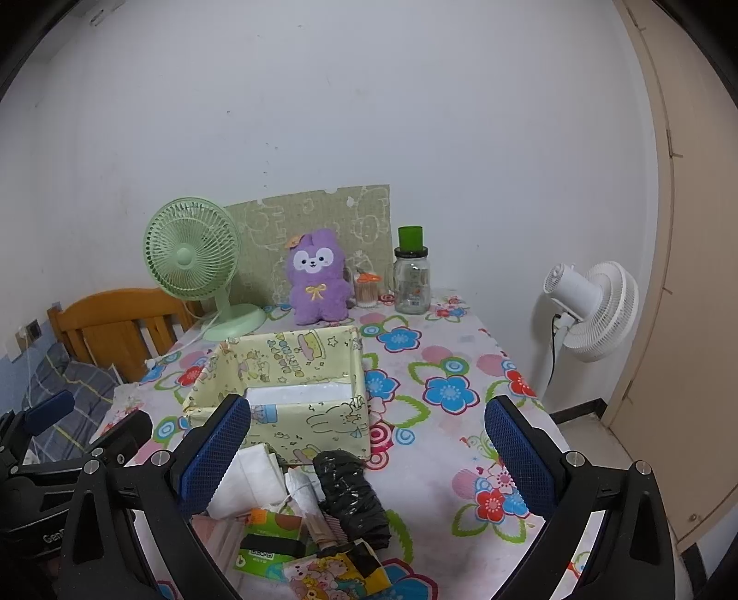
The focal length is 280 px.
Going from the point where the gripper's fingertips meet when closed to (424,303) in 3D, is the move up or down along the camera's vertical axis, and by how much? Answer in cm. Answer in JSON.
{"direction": "up", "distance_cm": 6.5}

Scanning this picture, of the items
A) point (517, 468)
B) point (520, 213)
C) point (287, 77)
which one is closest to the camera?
point (517, 468)

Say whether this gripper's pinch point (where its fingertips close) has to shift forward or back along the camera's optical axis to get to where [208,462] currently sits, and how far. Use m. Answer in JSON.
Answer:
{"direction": "back", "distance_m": 0.060}

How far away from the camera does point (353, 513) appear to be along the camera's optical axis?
0.211m

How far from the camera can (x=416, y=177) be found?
0.623m

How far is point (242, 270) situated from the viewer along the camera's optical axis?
701 mm

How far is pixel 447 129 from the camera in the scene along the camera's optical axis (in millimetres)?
569

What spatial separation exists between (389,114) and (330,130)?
0.145m

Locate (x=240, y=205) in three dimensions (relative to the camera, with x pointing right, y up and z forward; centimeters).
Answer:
(-31.9, 28.1, 63.0)

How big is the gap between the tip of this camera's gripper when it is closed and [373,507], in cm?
16.4

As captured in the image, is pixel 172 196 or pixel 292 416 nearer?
pixel 292 416

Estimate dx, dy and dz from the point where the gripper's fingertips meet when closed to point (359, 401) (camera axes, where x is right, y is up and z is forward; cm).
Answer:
(-0.8, -4.1, 12.3)

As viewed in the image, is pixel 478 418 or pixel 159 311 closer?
pixel 478 418

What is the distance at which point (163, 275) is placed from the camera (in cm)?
46.8

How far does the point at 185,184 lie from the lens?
0.587 metres

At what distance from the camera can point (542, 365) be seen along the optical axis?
87.3 cm

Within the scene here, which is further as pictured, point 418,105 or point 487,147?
point 487,147

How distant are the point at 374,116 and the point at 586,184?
672 millimetres

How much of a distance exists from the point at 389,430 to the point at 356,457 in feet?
0.233

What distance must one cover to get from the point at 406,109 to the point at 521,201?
0.388 meters

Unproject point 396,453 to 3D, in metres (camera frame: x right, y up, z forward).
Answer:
(0.034, -0.157, 0.298)

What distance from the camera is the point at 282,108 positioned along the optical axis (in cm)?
53.1

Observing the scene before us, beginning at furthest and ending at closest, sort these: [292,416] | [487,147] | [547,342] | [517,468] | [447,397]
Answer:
[547,342], [487,147], [447,397], [292,416], [517,468]

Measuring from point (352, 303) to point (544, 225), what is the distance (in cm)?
59.2

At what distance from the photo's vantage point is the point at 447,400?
0.370 meters

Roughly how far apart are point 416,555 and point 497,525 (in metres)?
0.082

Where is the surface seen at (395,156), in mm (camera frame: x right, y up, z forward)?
(69, 381, 599)
